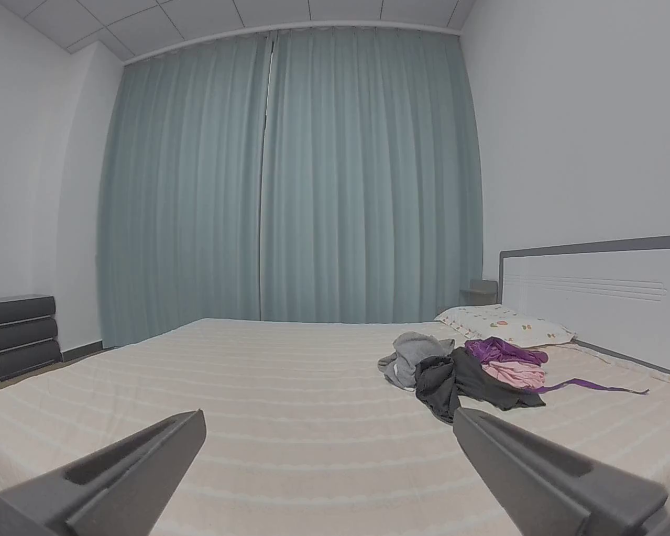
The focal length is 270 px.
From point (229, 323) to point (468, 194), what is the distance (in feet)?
6.385

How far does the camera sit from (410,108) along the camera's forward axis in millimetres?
1959

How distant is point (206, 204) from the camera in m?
1.982

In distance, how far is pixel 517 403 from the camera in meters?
0.543

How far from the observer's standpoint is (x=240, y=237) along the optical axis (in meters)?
1.975

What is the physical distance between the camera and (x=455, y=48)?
194.3 centimetres

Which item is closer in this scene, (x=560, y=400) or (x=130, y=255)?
(x=560, y=400)

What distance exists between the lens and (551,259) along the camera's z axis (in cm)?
115.7

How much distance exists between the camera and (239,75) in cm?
198.0

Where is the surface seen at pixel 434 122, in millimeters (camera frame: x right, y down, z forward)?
(787, -1166, 1957)

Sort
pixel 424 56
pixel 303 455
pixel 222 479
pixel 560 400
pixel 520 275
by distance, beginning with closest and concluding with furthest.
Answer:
pixel 222 479
pixel 303 455
pixel 560 400
pixel 520 275
pixel 424 56

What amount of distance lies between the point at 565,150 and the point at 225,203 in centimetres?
218.3

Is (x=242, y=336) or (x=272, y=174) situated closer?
(x=242, y=336)

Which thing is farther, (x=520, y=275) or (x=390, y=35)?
(x=390, y=35)

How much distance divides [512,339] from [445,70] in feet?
7.279

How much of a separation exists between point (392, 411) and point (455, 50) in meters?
2.833

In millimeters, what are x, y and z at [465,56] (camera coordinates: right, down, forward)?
(1151, -1876, 1905)

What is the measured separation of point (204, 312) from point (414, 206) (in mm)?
1804

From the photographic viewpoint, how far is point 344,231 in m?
1.967

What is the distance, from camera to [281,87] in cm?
197.2

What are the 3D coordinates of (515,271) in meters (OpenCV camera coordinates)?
(1.094, 0.008, 1.463)

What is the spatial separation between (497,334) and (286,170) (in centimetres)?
174.1

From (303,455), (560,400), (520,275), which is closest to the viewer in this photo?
(303,455)
